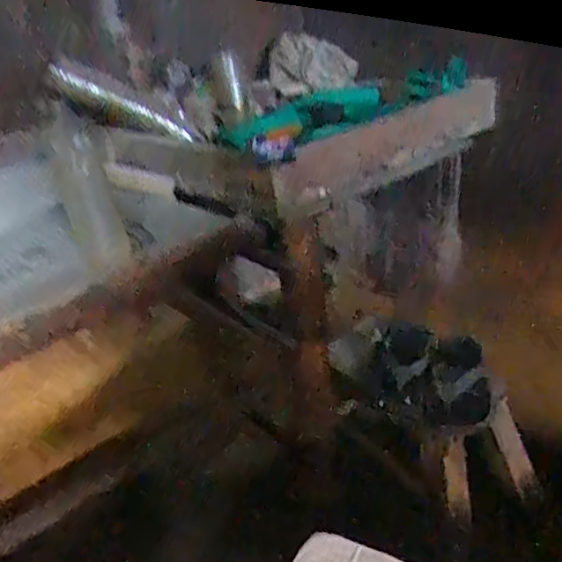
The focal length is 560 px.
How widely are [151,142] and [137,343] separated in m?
0.474

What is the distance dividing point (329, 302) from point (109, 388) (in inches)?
23.58

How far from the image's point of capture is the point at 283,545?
1.265 metres

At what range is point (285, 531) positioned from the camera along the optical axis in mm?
1272

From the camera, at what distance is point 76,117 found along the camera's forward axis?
1018 mm

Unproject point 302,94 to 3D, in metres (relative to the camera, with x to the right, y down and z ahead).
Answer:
(0.045, -0.385, 1.149)

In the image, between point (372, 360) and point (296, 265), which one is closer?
point (296, 265)

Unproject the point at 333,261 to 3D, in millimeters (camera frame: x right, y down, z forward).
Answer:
(95, -36, 1011)

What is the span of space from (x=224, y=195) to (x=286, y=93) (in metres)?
0.285

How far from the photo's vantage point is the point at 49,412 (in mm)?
1312

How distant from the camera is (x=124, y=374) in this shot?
1325mm

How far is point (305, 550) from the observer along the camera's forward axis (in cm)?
62.4

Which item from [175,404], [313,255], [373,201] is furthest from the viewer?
[175,404]

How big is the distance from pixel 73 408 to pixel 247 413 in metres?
0.425

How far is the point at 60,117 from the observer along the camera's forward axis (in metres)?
1.019

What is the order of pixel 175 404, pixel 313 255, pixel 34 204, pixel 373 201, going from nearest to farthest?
pixel 313 255 → pixel 34 204 → pixel 373 201 → pixel 175 404

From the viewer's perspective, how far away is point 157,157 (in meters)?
1.046

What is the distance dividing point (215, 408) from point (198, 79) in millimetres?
717

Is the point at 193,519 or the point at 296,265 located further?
the point at 193,519

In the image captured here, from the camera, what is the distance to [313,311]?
1.148 m

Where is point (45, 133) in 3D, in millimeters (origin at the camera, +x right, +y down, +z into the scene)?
(-438, -274, 1032)

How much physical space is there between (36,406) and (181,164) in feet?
2.243

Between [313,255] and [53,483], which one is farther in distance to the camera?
[53,483]
